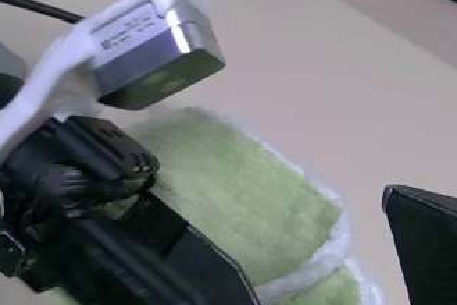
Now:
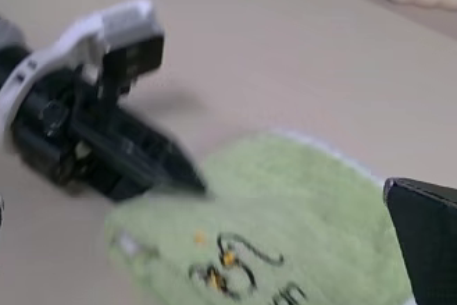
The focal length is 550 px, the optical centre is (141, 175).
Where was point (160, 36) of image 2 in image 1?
moved
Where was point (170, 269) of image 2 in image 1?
hidden
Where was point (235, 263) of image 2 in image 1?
hidden
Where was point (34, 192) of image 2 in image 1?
out of view
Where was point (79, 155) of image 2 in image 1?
moved
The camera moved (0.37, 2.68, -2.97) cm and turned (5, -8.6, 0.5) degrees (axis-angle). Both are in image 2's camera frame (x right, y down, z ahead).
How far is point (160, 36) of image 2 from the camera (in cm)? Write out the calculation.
In image 1: it moved, so can't triangulate
Estimated depth ~ 32.5 cm
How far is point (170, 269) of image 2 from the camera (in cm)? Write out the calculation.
In image 1: hidden, so can't triangulate
Estimated depth ~ 28.9 cm
